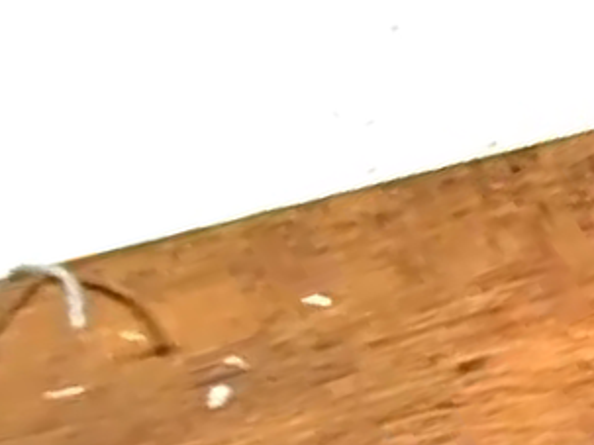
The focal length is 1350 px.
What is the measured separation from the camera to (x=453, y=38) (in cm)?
37.4

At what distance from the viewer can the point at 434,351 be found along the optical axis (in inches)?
10.54

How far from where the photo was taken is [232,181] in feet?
1.306

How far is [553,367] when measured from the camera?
0.857 ft

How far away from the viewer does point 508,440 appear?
25.3 cm

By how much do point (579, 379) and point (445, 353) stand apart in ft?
0.088

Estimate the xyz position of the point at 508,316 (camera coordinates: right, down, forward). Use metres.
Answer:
(0.043, 0.019, 0.271)

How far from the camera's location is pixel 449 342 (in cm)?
26.8

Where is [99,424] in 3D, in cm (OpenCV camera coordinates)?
(-3.7, 3.8, 27.0)

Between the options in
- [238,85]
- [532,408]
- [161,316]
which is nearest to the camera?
[532,408]

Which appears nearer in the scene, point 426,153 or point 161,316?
point 161,316

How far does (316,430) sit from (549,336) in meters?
0.049

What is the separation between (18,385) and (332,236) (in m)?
0.069

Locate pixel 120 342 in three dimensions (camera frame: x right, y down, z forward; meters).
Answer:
(-0.035, 0.024, 0.281)

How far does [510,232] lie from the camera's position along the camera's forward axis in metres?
0.283

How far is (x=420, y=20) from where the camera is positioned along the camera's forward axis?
0.371 meters

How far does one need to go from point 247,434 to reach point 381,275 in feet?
0.142

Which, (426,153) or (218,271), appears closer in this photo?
(218,271)

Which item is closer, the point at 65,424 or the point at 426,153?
the point at 65,424

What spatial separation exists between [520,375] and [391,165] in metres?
0.140

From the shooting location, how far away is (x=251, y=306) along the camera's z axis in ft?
0.921

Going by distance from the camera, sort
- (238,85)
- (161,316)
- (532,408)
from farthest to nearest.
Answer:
(238,85) → (161,316) → (532,408)

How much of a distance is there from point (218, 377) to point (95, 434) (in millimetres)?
25
